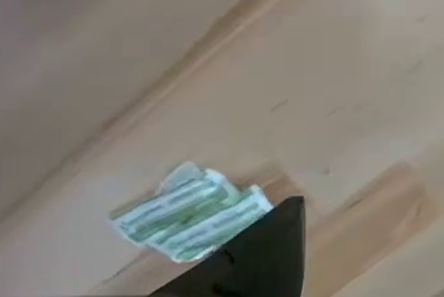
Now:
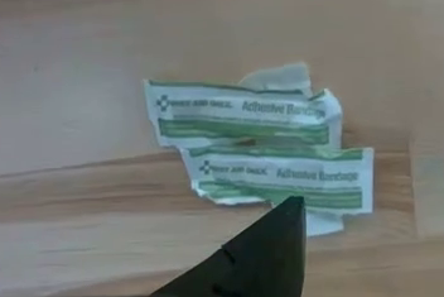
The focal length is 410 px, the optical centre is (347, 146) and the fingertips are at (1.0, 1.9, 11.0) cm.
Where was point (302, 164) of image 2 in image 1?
[223, 215]
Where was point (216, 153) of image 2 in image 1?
[172, 235]
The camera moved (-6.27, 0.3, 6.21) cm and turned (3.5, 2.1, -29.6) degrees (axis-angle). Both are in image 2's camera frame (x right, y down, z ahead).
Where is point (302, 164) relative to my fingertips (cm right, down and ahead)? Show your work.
In image 1: (223, 215)
Lens distortion: small
With the camera's turn undone = (223, 215) rotated by (-3.5, -2.1, 29.6) degrees = (181, 165)
Shift in x = 181 − 302 = -121 px
Pixels from centre = 181 − 347 = -166 px
Depth = (focal length × move right − pixels from centre × move ahead) / shift = (410 × (-6.27) − (-166) × 6.21) / (-121) = (-2570.7 − (-1030.86)) / (-121) = -1539.84 / (-121) = 12.7 cm
Right of the camera = (x − centre x) × depth / focal length = (302 − 347) × 12.7 / 410 = -1.4 cm
Down from the camera = (y − centre y) × depth / focal length = (164 − 146) × 12.7 / 410 = 0.6 cm
Offset = (right, down, depth) − fingertips = (-1.4, 0.6, 12.7) − (1.0, 1.9, 11.0) = (-2.4, -1.3, 1.7) cm
Is that point where the fingertips would close? no
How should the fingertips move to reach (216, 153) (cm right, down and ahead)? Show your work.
In image 1: (172, 235)
Lens distortion: small
With the camera's turn undone = (172, 235) rotated by (-3.5, -2.1, 29.6) degrees = (125, 157)
Shift in x = 125 − 216 = -91 px
Pixels from centre = 125 − 347 = -222 px
Depth = (focal length × move right − pixels from centre × move ahead) / shift = (410 × (-6.27) − (-222) × 6.21) / (-91) = (-2570.7 − (-1378.62)) / (-91) = -1192.08 / (-91) = 13.1 cm
Right of the camera = (x − centre x) × depth / focal length = (216 − 347) × 13.1 / 410 = -4.2 cm
Down from the camera = (y − centre y) × depth / focal length = (153 − 146) × 13.1 / 410 = 0.2 cm
Offset = (right, down, depth) − fingertips = (-4.2, 0.2, 13.1) − (1.0, 1.9, 11.0) = (-5.2, -1.7, 2.1) cm
Is that point where the fingertips would close? no
